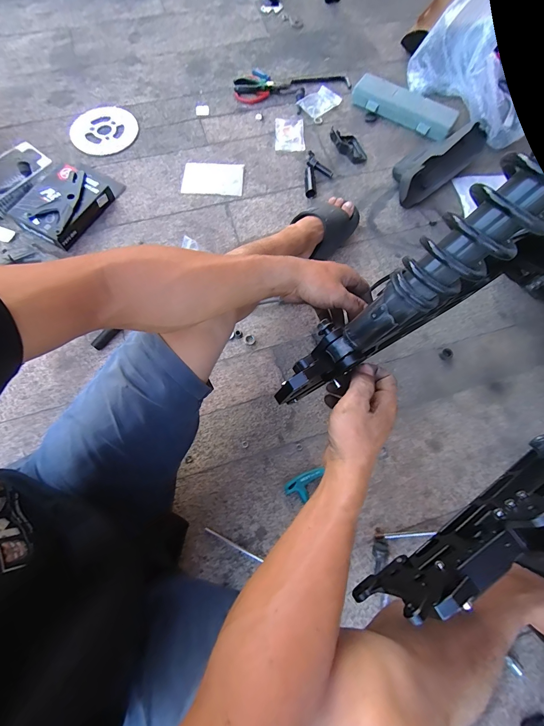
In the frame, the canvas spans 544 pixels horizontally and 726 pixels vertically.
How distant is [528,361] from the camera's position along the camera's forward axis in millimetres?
661

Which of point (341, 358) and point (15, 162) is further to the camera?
point (15, 162)

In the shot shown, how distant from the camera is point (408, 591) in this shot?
279mm

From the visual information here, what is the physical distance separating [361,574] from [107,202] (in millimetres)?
933

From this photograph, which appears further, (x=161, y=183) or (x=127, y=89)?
(x=127, y=89)

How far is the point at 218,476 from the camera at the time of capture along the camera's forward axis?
57.8cm

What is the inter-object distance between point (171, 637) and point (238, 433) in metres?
0.312

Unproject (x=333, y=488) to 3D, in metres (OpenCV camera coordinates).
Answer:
(0.057, 0.115, 0.289)

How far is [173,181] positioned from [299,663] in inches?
35.76

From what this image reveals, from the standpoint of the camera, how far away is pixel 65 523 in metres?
0.362

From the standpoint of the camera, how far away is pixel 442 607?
0.840 ft

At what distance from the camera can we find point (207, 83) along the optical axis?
890 millimetres

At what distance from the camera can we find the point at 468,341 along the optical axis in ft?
2.206

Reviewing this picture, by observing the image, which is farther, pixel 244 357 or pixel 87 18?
pixel 87 18

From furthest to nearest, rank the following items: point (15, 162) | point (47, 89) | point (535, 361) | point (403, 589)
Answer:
1. point (47, 89)
2. point (15, 162)
3. point (535, 361)
4. point (403, 589)

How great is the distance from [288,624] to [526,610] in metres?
0.393

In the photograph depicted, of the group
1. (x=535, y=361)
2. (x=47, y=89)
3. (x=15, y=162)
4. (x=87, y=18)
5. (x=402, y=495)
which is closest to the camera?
(x=402, y=495)

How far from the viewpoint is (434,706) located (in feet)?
0.855

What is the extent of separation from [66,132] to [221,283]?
852 mm

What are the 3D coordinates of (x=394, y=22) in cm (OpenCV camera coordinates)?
(39.0, -108.5, 100.1)

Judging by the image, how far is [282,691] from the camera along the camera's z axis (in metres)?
0.205

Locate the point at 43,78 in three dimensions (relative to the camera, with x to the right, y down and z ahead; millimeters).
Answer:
(-628, -782, 863)

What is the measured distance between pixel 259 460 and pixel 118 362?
322mm
